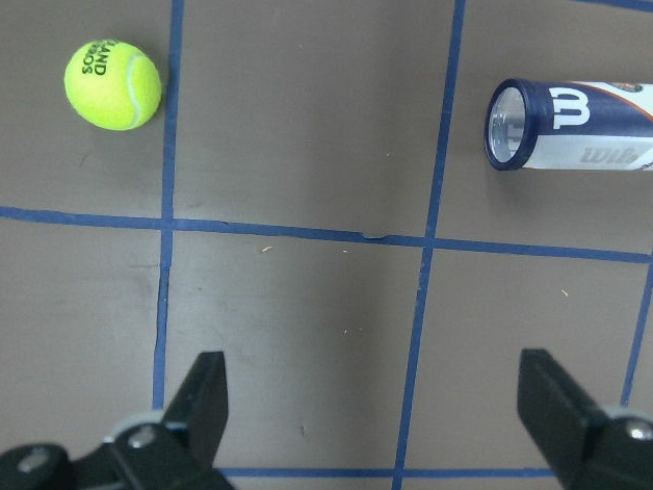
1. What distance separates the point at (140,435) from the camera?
3.9 inches
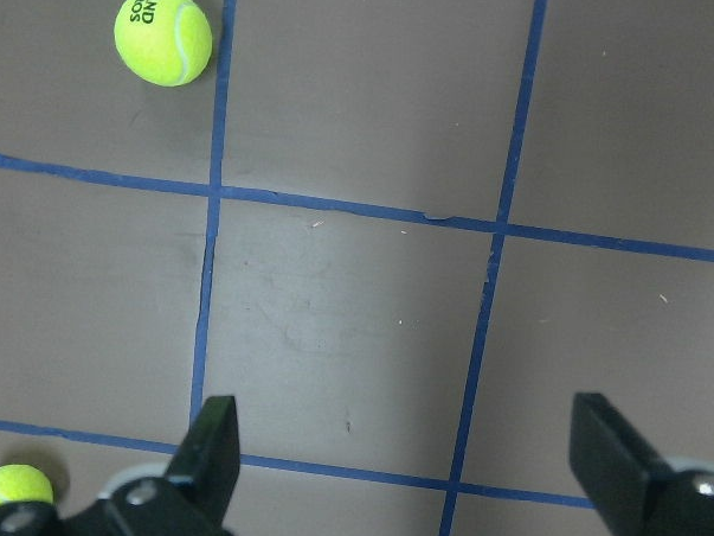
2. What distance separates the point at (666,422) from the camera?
19.2 inches
